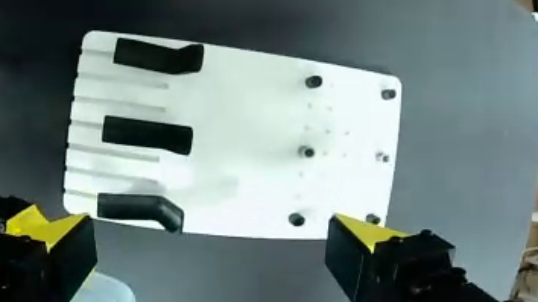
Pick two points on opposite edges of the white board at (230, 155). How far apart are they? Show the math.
Physical span ≈ 15.7 cm
Edges: (218, 234), (246, 51)
Span in pixels = √((246 - 218)² + (234 - 51)²) = 185 px
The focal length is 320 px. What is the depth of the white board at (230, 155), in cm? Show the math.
Depth = focal length · physical span / span in pixels = 320 · 15.7 / 185 = 27.2 cm
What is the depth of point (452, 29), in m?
0.306
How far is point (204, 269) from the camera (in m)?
0.260
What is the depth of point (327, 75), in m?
0.275
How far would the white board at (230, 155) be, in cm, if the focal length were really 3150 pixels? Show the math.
Depth = focal length · physical span / span in pixels = 3150 · 15.7 / 185 = 267.3 cm
